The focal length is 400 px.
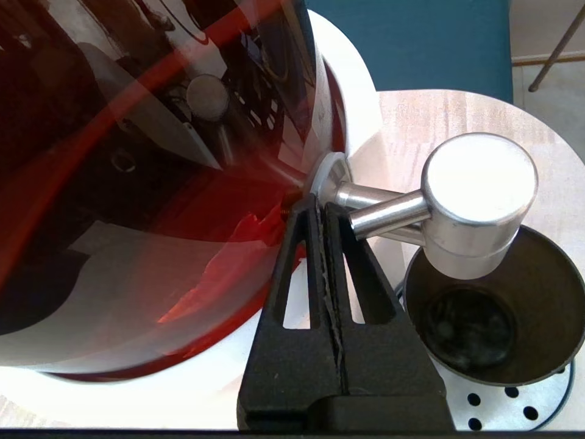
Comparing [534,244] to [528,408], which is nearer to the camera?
[534,244]

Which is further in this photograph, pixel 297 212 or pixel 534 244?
pixel 534 244

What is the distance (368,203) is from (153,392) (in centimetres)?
9.1

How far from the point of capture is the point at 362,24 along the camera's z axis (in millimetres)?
954

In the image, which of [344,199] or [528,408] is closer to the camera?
[344,199]

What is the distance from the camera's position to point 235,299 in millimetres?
124

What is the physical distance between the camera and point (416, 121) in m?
0.418

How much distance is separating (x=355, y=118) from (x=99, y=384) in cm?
12.7

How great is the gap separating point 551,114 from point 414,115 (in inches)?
40.09

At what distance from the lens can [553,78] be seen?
123.7 cm

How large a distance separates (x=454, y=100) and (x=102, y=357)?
1.340 ft

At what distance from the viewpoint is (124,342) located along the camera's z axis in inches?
4.58

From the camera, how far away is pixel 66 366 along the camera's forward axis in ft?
0.396

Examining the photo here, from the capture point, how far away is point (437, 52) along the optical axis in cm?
85.9

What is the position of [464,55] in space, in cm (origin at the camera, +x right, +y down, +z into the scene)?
(35.9, -34.3, 83.9)

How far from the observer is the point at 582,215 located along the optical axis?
0.335 metres

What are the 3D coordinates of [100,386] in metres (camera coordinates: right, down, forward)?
(-0.064, 0.056, 0.129)
